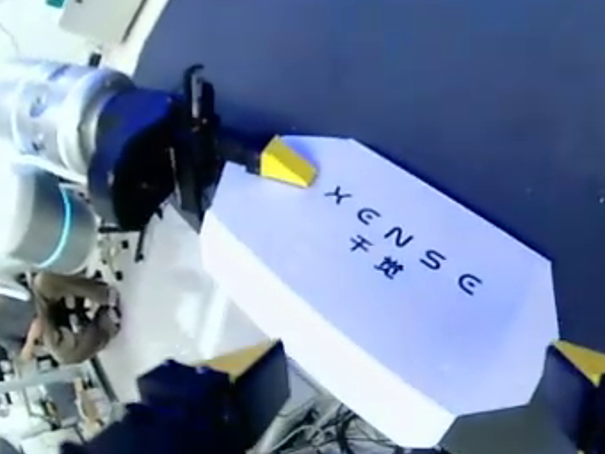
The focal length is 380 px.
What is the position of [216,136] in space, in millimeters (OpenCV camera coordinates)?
(-70, -68, 282)

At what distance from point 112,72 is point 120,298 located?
2366 millimetres

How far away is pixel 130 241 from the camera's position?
2.153 meters

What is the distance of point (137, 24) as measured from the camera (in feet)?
7.607

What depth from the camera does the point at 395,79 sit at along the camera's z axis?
32.5 cm

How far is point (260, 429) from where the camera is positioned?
102mm

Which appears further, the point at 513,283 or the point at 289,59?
the point at 289,59

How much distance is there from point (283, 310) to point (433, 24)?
0.940ft

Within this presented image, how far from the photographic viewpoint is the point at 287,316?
0.220m

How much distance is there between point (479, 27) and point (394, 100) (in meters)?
0.108

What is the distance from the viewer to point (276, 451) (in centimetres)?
111.4

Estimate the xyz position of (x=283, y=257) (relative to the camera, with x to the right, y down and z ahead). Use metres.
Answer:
(-0.012, 0.018, 0.230)

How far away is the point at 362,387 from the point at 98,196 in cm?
21.2

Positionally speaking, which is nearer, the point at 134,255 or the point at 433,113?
the point at 433,113

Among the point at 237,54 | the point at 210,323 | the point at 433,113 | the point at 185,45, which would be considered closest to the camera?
the point at 433,113

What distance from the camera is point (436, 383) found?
17.3cm

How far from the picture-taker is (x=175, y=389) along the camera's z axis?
0.277 ft

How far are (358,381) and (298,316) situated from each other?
0.051 meters

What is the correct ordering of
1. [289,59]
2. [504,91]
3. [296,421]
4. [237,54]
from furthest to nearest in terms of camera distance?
1. [296,421]
2. [237,54]
3. [289,59]
4. [504,91]

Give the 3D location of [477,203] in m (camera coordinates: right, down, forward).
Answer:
(0.144, -0.018, 0.283)

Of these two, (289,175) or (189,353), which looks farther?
(189,353)

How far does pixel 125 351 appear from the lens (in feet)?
7.698

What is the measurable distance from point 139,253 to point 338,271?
2.049 m
